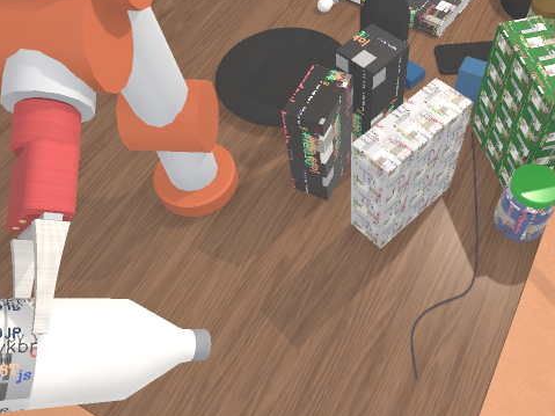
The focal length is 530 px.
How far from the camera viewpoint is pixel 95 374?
440 millimetres

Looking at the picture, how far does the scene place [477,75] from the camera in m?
0.855

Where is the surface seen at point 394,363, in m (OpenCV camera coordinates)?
(0.154, 0.204, 0.691)

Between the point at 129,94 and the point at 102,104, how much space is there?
15.38 inches

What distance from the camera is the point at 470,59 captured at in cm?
87.5

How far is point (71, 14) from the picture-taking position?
462 millimetres

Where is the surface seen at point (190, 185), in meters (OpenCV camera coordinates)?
(-0.130, -0.033, 0.824)

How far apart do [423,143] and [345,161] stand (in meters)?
0.227

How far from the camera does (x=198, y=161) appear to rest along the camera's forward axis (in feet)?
2.584

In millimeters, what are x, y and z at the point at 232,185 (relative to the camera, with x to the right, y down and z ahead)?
(-70, -35, 847)

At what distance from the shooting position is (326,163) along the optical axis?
76.1 centimetres

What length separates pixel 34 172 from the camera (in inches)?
17.16

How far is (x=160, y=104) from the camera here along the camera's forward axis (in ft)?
2.180

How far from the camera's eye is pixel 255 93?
97.6cm

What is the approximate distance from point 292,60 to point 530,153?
48.2 cm
